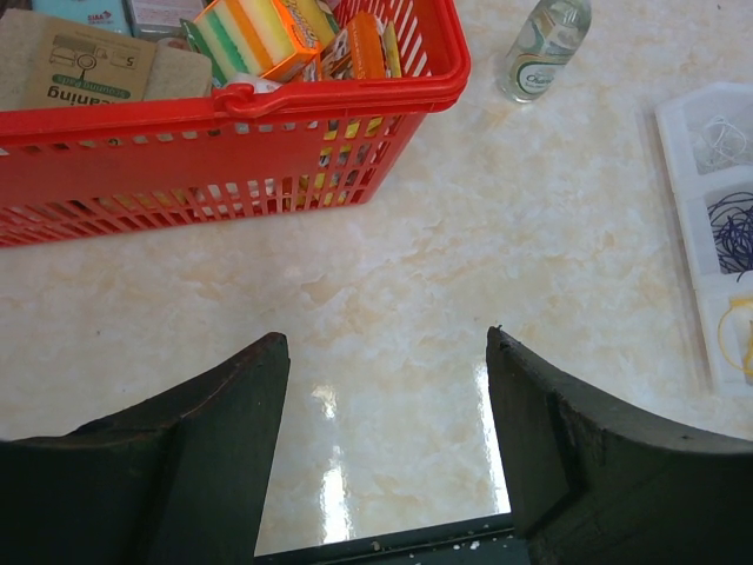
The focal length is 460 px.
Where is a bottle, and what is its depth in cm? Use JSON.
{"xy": [553, 34], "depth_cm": 48.2}
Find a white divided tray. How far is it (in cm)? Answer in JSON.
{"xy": [701, 185], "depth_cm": 53.7}
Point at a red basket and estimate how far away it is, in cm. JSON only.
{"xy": [237, 153], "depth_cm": 33.4}
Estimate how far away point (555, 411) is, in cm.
8.6
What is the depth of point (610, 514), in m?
0.066
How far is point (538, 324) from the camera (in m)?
0.510
